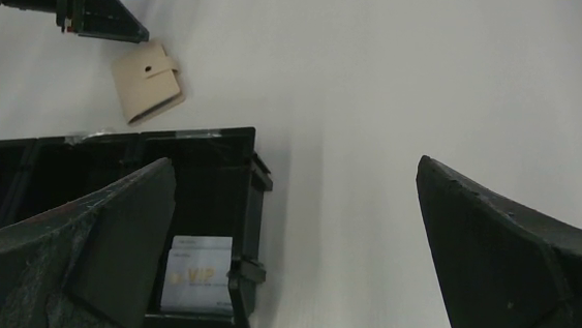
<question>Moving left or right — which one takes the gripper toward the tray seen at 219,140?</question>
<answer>Left</answer>
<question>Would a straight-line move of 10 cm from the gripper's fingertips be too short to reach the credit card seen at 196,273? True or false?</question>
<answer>True</answer>
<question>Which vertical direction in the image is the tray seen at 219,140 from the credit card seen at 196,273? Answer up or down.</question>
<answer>Up</answer>
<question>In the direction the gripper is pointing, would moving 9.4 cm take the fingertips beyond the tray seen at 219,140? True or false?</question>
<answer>False</answer>
